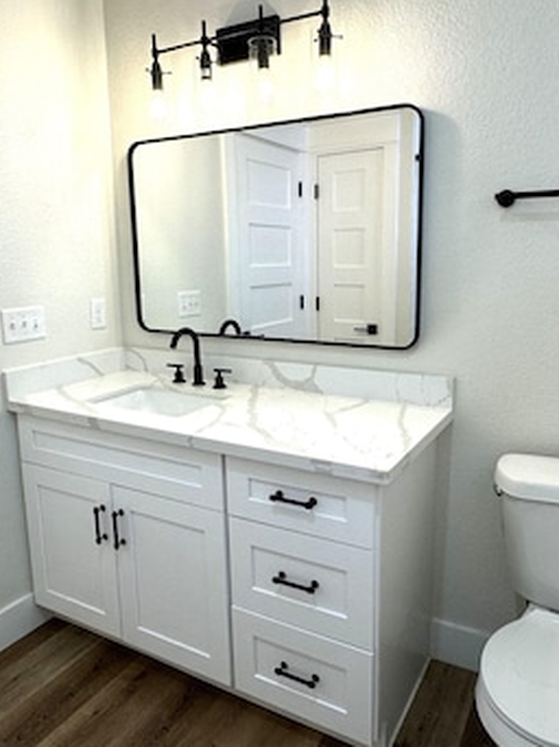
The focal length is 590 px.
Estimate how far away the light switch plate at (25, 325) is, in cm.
200.6
